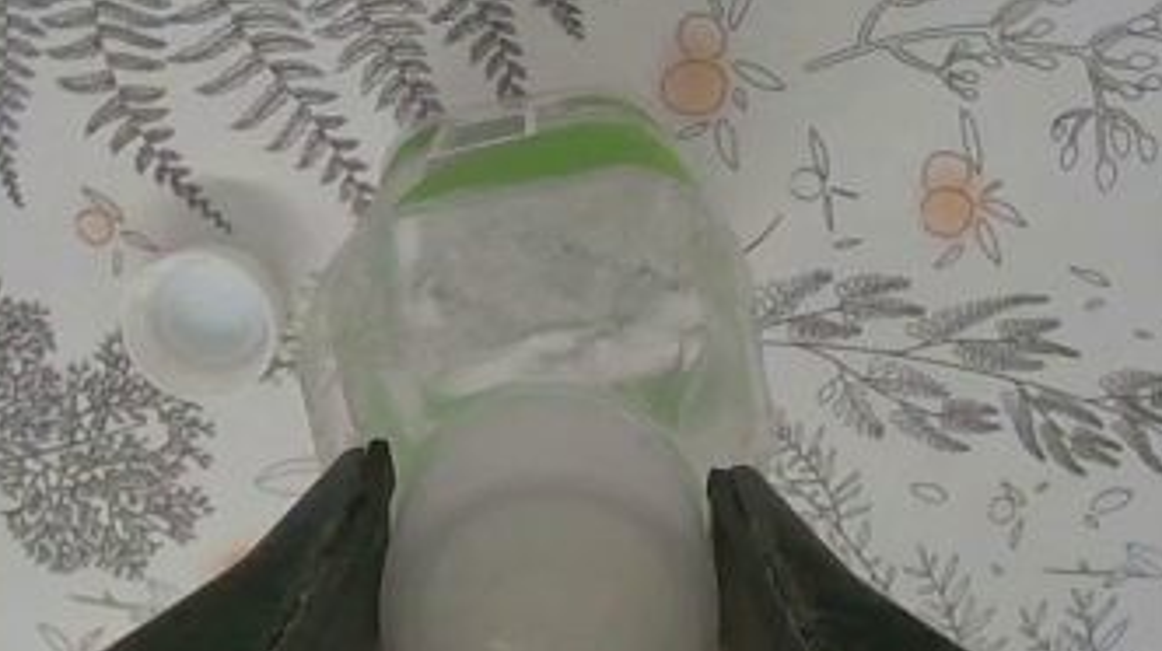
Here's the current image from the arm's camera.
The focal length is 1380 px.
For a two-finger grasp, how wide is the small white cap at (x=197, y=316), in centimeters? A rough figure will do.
It's about 3cm across.
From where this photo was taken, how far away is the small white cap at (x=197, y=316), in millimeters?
Approximately 285mm.
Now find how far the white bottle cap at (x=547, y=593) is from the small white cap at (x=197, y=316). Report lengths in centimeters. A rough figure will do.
18cm or so.
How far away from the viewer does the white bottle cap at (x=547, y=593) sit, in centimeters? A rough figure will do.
The camera is 13cm from the white bottle cap at (x=547, y=593).
